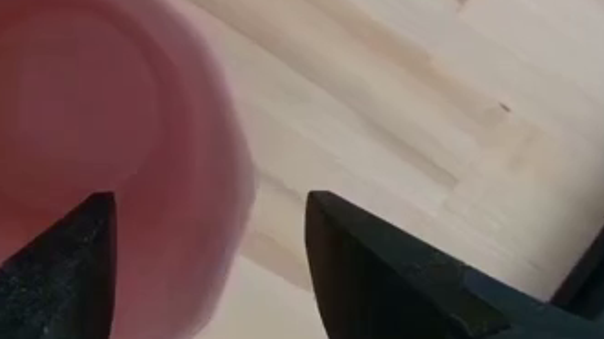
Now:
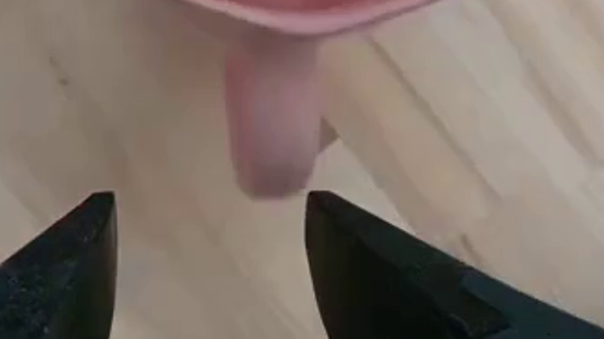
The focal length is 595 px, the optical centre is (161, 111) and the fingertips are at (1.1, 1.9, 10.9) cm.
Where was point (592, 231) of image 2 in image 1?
[463, 239]
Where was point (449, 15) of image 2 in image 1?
[285, 104]
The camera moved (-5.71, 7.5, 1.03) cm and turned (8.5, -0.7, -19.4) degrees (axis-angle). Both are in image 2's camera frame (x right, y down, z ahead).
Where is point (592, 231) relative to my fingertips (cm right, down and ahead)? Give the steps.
In image 1: (463, 239)
Lens distortion: small
Without the rotation = (463, 239) rotated by (-8.5, 0.7, 19.4) degrees = (411, 437)
Parallax in y = 437 - 231 = 206 px
Pixels from centre = 437 - 111 = 326 px
Depth = (focal length * move down - pixels from centre * move ahead) / parallax = (595 * 7.5 - 326 * 1.03) / 206 = (4462.5 - 335.78) / 206 = 4126.72 / 206 = 20.0 cm
Right of the camera ≈ 14.7 cm
Down from the camera ≈ 4.1 cm
From the fingertips = (right, down, depth) - fingertips = (14.7, 4.1, 20.0) - (1.1, 1.9, 10.9) = (13.6, 2.2, 9.1) cm
Between the fingers? no
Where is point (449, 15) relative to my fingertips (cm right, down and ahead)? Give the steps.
In image 1: (285, 104)
Lens distortion: small
Without the rotation = (285, 104) rotated by (-8.5, 0.7, 19.4) degrees = (275, 235)
Parallax in y = 235 - 15 = 220 px
Pixels from centre = 235 - 111 = 124 px
Depth = (focal length * move down - pixels from centre * move ahead) / parallax = (595 * 7.5 - 124 * 1.03) / 220 = (4462.5 - 127.72) / 220 = 4334.78 / 220 = 19.7 cm
Right of the camera = (x - centre x) * depth / focal length = (449 - 161) * 19.7 / 595 = 9.5 cm
Down from the camera = (y - centre y) * depth / focal length = (15 - 111) * 19.7 / 595 = -3.2 cm
From the fingertips = (right, down, depth) - fingertips = (9.5, -3.2, 19.7) - (1.1, 1.9, 10.9) = (8.4, -5.1, 8.8) cm
Between the fingers? no
